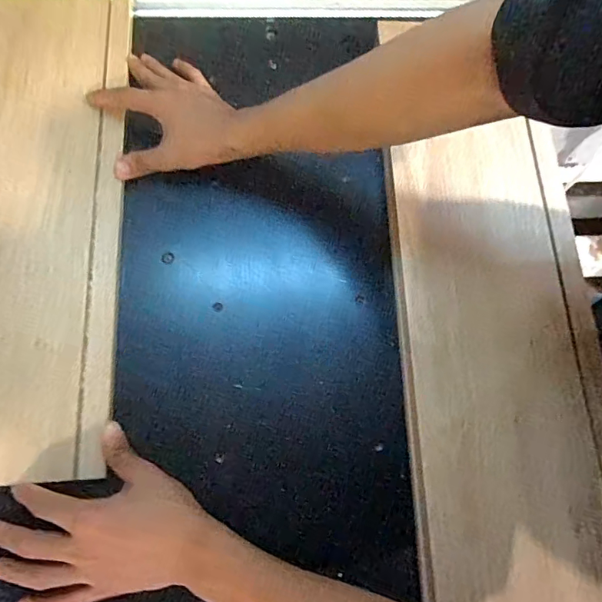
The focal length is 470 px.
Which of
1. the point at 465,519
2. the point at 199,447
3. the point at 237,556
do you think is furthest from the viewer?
the point at 199,447

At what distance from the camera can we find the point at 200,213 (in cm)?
50.5

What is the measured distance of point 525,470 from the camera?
38.7 centimetres

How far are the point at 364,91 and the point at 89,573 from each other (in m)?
0.425

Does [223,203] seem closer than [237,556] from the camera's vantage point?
No

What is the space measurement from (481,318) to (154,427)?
315 millimetres

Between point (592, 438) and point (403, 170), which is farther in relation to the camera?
point (403, 170)

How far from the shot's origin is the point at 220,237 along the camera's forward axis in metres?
0.505

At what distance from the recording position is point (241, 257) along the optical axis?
19.71 inches

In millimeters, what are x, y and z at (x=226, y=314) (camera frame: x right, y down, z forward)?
(-76, 15, 480)

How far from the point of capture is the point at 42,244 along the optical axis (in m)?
0.464

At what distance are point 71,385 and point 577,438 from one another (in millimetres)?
450

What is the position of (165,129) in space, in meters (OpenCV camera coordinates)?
(-0.141, -0.177, 0.505)

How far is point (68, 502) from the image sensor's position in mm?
347

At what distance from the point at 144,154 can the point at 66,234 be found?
0.114 m

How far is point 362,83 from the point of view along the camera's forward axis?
0.382 meters

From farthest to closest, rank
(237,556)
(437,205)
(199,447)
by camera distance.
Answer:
(437,205) → (199,447) → (237,556)

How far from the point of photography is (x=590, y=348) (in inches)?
16.96

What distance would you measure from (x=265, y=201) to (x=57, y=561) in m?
0.379

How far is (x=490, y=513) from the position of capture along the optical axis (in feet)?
1.221

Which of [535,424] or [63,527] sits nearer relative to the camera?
[63,527]

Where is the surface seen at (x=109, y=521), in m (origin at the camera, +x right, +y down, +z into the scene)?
(-0.140, 0.163, 0.334)

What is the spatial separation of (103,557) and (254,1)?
643mm
